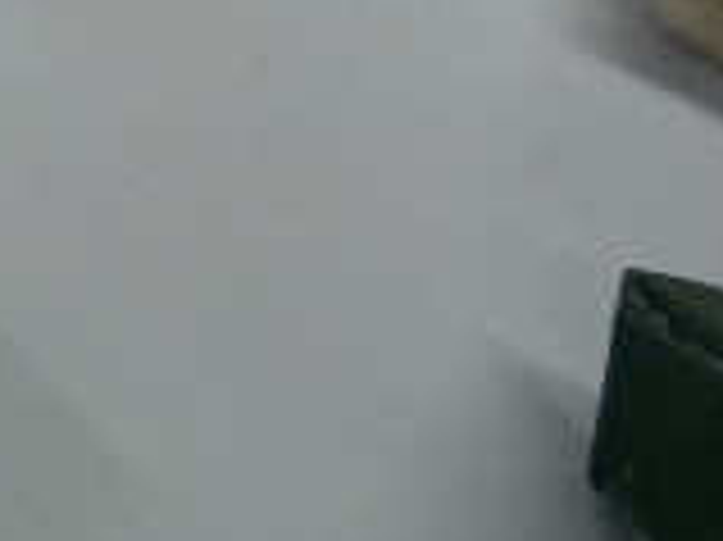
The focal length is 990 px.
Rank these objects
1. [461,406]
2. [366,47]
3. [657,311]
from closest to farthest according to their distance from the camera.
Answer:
[657,311] → [461,406] → [366,47]

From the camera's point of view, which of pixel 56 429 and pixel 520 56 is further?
pixel 520 56

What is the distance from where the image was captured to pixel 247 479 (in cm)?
10.5

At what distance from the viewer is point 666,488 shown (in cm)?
8.8

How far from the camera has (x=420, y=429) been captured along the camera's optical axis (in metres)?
0.112

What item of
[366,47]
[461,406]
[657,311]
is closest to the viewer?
[657,311]

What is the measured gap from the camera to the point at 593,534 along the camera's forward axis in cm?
11.0

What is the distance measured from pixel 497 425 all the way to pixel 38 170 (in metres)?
0.061

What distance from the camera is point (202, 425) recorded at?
0.107m

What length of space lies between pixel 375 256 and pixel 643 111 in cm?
4.3

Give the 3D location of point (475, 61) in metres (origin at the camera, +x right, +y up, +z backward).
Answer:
(0.014, 0.028, -0.138)

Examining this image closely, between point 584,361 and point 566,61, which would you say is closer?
point 584,361

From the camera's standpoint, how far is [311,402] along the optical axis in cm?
11.1

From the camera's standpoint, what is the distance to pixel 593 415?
0.383 feet

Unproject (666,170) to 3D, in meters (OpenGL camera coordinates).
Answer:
(0.037, 0.013, -0.135)

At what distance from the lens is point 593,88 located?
0.459ft

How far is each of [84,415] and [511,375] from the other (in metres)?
0.048

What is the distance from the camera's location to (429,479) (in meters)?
0.109

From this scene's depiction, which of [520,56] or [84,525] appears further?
[520,56]

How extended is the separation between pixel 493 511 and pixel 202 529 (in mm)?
31

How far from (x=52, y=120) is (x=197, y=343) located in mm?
36

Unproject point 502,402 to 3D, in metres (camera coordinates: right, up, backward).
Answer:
(0.015, -0.015, -0.115)

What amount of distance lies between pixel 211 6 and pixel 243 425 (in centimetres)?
6.0
